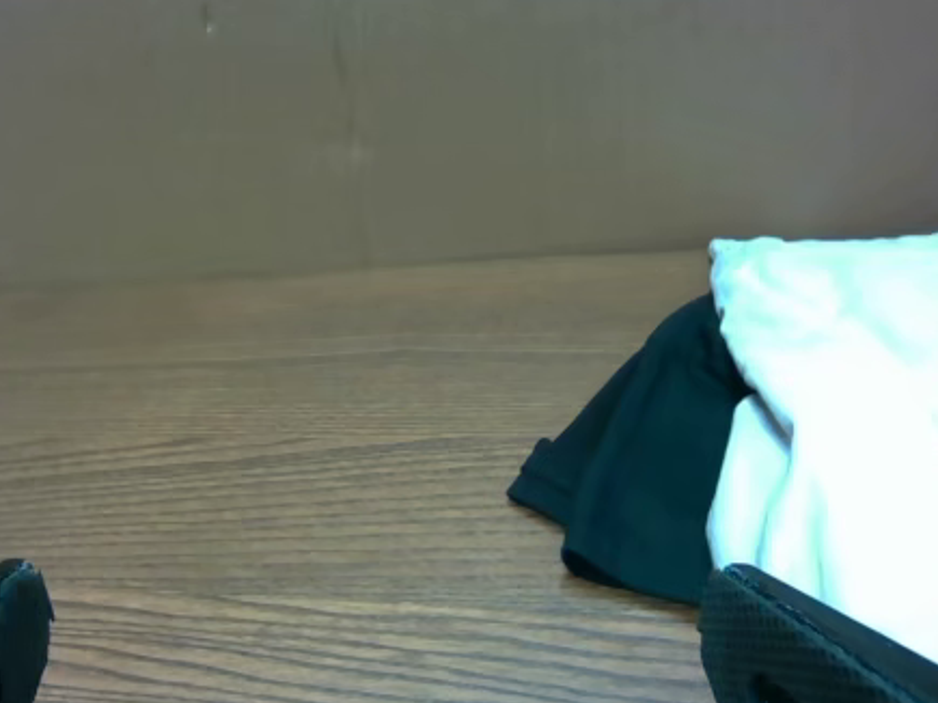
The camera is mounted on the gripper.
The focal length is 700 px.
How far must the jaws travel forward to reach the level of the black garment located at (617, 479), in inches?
8.1 in
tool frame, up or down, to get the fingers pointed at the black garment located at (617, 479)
down
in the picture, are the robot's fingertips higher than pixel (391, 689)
yes
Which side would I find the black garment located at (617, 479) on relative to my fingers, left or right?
right
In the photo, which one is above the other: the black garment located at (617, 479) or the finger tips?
the black garment located at (617, 479)
